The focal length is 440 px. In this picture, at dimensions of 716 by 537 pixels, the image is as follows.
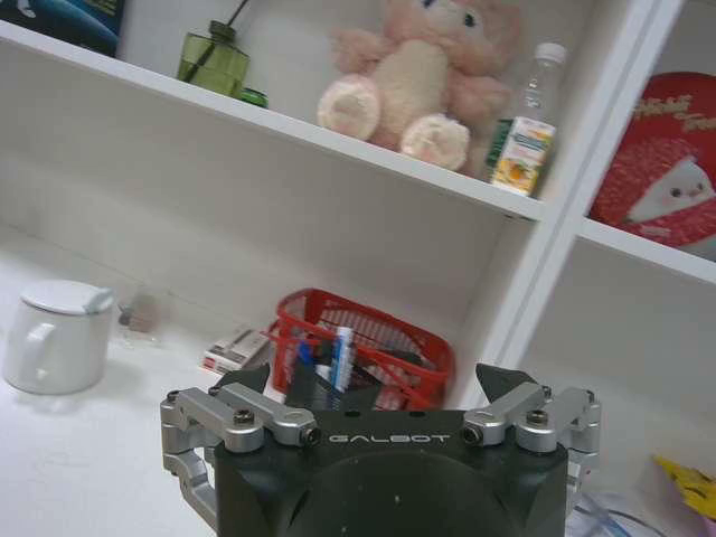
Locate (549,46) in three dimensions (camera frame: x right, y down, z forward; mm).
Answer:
(222, -257, 491)

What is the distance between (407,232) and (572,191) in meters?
0.296

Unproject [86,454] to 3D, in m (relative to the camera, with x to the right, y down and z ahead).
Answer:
(-0.236, 0.161, 0.383)

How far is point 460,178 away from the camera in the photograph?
433 millimetres

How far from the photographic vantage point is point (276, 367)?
0.589 meters

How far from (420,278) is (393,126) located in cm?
25.0

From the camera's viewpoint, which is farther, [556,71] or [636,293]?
[636,293]

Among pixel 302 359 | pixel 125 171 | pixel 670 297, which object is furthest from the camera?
pixel 125 171

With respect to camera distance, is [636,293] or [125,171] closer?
[636,293]

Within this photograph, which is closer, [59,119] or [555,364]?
[555,364]

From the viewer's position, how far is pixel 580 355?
66.4 cm

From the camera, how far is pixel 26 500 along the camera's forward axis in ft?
1.070

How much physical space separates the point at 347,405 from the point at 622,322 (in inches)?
18.08

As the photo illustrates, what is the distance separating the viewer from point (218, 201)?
2.427ft

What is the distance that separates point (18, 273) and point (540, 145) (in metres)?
0.752

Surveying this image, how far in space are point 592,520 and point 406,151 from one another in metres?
0.455

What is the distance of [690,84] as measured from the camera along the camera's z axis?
1.707ft

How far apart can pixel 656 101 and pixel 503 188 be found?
0.250 metres

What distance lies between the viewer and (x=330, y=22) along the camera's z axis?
2.172ft

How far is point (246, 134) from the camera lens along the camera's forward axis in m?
0.711

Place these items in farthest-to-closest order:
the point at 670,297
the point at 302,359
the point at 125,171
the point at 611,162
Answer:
the point at 125,171
the point at 670,297
the point at 611,162
the point at 302,359

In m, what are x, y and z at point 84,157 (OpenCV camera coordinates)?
(-0.484, -0.209, 0.780)

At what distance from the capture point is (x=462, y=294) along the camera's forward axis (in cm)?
68.3
